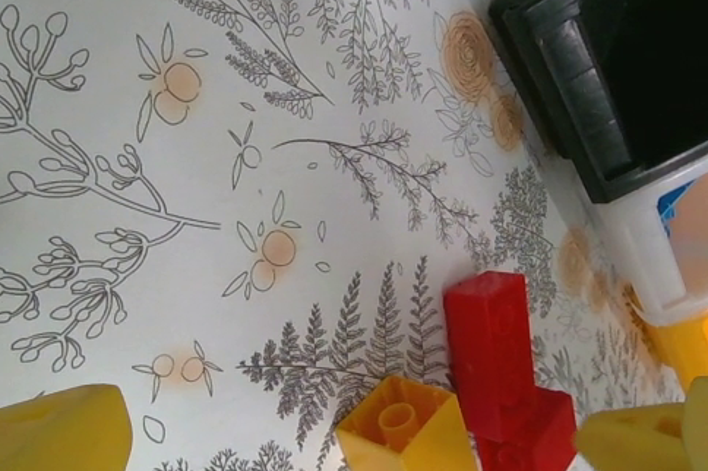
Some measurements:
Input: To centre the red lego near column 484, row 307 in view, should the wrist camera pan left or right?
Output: right
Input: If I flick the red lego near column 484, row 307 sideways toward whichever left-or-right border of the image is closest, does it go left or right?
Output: right
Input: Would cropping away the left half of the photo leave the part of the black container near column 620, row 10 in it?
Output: yes
